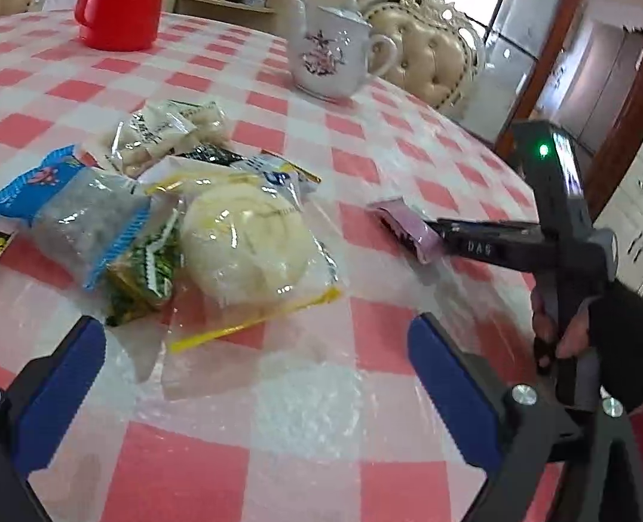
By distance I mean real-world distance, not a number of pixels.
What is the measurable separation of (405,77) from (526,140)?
3.768ft

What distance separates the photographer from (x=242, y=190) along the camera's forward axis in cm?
19.2

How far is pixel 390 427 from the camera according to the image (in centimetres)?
18.8

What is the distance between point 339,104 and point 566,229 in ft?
1.43

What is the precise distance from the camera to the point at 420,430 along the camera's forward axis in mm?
192

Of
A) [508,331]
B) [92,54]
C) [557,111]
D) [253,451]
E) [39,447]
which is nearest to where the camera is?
[39,447]

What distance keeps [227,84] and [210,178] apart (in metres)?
0.34

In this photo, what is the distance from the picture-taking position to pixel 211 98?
0.41m

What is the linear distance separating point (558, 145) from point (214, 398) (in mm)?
261

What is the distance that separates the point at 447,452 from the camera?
0.19 m

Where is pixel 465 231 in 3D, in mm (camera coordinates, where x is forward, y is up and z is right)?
(257, 19, 107)

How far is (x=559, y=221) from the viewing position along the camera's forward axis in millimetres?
208

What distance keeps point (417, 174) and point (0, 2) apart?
1286 millimetres

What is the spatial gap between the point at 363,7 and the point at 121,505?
151.2 cm

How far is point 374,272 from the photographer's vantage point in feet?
0.92

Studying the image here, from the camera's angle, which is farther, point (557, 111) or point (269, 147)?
point (557, 111)

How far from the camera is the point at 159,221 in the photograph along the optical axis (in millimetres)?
177

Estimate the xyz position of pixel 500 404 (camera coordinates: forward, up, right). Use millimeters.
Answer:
(78, -36, 45)

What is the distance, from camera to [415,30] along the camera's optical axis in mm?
1130

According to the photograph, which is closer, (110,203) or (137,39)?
(110,203)

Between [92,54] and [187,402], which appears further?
[92,54]

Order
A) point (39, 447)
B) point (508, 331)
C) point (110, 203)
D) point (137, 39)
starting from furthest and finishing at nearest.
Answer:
point (137, 39)
point (508, 331)
point (110, 203)
point (39, 447)

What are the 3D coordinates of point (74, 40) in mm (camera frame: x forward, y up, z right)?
(427, 362, -399)
